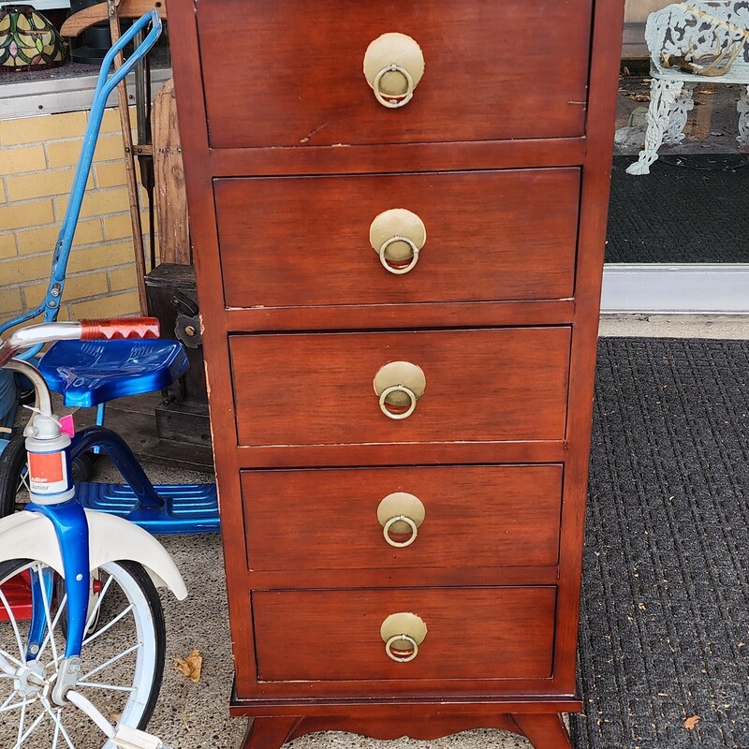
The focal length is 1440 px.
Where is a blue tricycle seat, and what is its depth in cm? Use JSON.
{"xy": [110, 369], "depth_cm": 193.5}
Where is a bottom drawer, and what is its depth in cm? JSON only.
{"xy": [440, 653], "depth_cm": 174.2}
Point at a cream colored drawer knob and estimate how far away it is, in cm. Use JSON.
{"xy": [393, 68], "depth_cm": 143.1}
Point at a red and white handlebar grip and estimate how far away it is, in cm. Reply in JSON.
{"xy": [120, 329], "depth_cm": 160.5}
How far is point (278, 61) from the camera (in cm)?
144.9
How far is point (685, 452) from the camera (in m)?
2.511
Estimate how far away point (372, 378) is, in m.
1.591
